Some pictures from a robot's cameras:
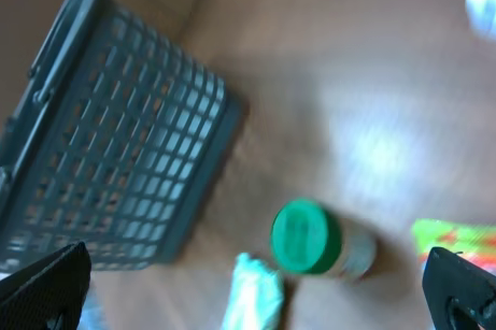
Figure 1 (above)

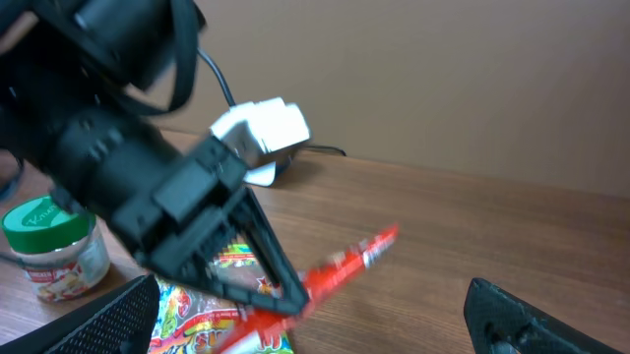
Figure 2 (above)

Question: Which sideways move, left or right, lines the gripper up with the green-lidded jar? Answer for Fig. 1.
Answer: right

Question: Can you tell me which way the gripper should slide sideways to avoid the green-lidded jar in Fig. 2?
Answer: right

